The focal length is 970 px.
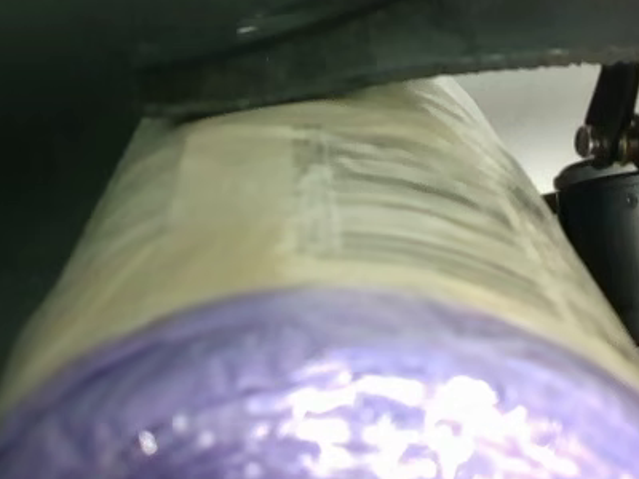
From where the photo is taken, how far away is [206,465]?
78 millimetres

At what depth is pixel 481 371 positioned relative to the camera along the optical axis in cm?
8.0

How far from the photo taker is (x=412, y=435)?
0.257ft

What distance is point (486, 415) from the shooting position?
3.13 inches

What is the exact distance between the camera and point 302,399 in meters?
0.08

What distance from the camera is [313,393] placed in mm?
78

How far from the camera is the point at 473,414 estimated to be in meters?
0.08

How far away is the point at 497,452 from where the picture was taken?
0.08 m

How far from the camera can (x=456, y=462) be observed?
79 millimetres
